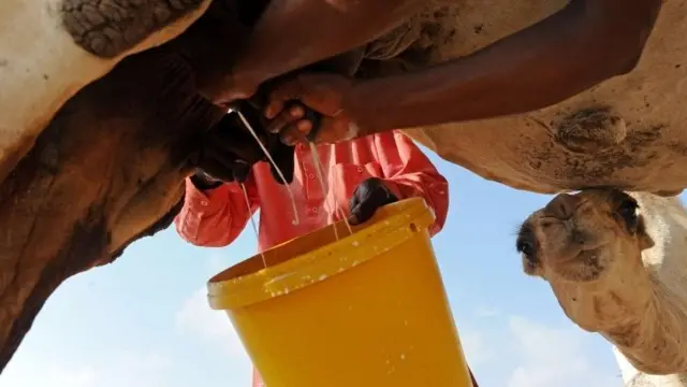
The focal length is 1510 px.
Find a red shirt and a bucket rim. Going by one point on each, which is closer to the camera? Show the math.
Red shirt: at (308, 194), depth ≈ 301.5 cm
Bucket rim: at (319, 258), depth ≈ 198.7 cm
Comparison: 198.7 < 301.5
Closer: bucket rim
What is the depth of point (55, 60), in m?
1.81
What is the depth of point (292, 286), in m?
1.99
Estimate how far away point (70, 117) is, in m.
1.93
